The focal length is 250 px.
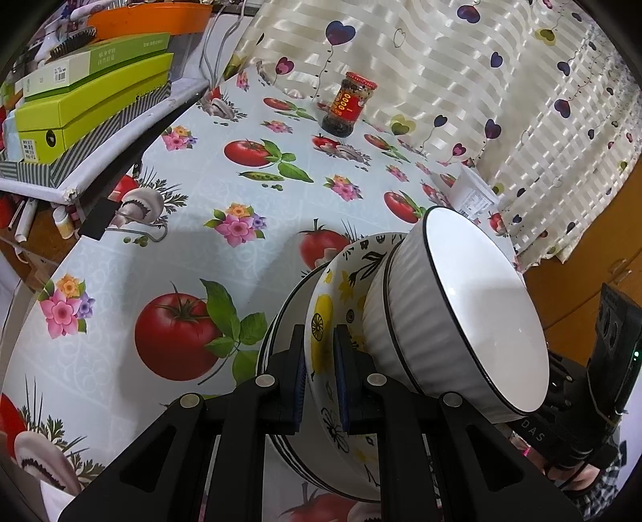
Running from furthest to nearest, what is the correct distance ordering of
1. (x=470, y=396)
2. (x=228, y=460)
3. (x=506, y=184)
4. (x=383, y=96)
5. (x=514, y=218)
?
1. (x=514, y=218)
2. (x=506, y=184)
3. (x=383, y=96)
4. (x=470, y=396)
5. (x=228, y=460)

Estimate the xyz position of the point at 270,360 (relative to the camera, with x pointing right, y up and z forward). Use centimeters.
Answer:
(-1.9, -3.5, 9.1)

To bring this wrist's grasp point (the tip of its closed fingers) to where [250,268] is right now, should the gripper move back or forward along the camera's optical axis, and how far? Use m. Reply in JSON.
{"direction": "forward", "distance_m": 0.077}

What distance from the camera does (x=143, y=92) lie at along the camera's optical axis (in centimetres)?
25.1

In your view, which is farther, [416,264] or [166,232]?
[166,232]

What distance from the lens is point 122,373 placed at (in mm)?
118

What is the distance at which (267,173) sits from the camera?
28.9 cm

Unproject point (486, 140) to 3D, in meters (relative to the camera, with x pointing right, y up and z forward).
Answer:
(0.527, 0.405, 0.564)

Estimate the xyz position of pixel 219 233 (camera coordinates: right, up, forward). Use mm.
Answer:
(-92, 33, 214)

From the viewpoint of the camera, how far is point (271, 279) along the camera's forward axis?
21.0 cm

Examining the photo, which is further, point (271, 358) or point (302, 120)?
point (302, 120)

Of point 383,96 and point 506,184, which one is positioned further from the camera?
point 506,184

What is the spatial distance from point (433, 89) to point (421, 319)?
0.659 meters

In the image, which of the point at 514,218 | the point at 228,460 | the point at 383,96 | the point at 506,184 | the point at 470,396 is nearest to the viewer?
the point at 228,460

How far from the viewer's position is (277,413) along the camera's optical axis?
6.7cm

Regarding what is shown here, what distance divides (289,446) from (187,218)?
0.207 meters

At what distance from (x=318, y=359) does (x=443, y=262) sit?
102 mm

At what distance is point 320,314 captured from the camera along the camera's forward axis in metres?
0.113

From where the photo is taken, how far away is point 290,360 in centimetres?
8.9

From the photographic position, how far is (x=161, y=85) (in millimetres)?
290

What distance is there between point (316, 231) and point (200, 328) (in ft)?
0.509

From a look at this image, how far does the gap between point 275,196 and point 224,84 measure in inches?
11.61

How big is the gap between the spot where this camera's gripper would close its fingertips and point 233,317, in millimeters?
81

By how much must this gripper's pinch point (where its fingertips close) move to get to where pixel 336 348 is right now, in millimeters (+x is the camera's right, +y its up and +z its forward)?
(7, 2, -32)

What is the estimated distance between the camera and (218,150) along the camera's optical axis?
0.280m

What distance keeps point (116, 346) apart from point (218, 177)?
0.679 ft

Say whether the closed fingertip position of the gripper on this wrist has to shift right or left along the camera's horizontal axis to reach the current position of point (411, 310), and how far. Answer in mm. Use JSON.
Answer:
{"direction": "right", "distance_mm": 33}
